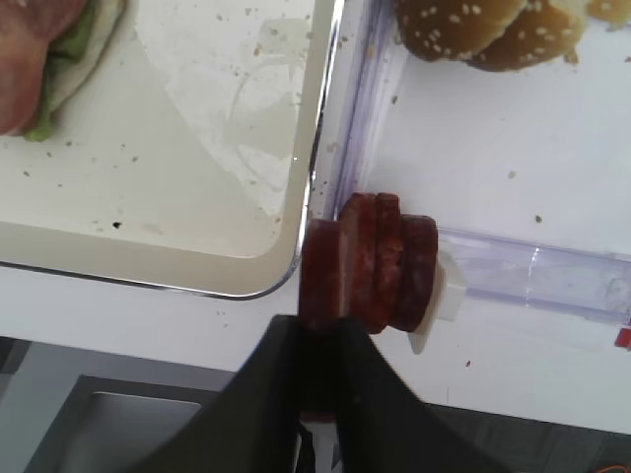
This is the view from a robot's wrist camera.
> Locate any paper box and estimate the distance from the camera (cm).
paper box not visible
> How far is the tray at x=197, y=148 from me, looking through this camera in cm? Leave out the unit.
22.5
